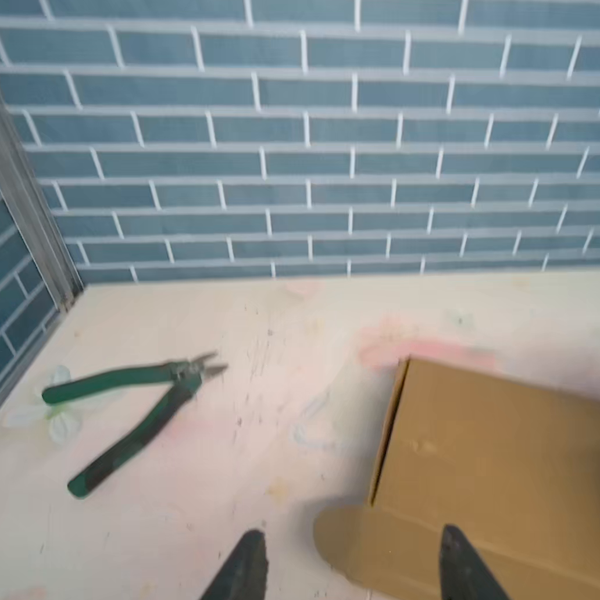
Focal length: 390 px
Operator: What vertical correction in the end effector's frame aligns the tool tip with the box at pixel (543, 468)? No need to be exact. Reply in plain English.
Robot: The up/down offset of the box at pixel (543, 468) from the tool axis, in the end effector's frame, is 15 cm down.
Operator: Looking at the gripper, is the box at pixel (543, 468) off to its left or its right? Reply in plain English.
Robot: The box at pixel (543, 468) is positioned to the gripper's right.
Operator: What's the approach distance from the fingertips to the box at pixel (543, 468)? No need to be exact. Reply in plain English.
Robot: Counting only the direction the gripper points, the box at pixel (543, 468) is ahead of the jaw tips by 16 cm.
